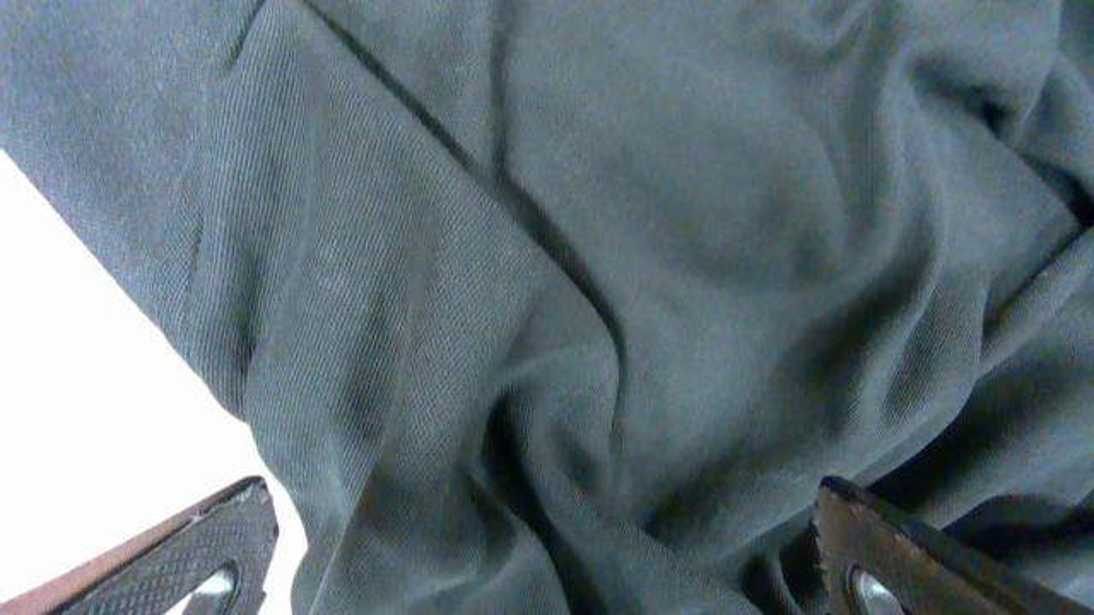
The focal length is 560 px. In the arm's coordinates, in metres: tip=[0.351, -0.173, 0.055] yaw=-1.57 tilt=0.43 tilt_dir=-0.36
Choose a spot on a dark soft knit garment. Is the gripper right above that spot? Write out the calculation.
Dark soft knit garment: at (599, 265)
Going straight down, the gripper lands at: (511, 420)
Error right in the image ≈ 0.026 m
Error up in the image ≈ 0.043 m
Image right, in the arm's axes = (cos(yaw), sin(yaw)) = (cos(-1.57), sin(-1.57)) = (0.001, -1.000)
Image up, in the arm's axes = (-sin(yaw), cos(yaw)) = (1.000, 0.001)
Move = error right × image right + error up × image up = 0.026 × (0.001, -1.000) + 0.043 × (1.000, 0.001) = (0.043, -0.026) m
Target = tip + move = (0.351, -0.173) + (0.043, -0.026) = (0.394, -0.199) m
Length of the move = √(0.043² + (-0.026)²) = 0.050 m
Lined up (within 0.02 m)? 0.050 ≥ 0.02, so no
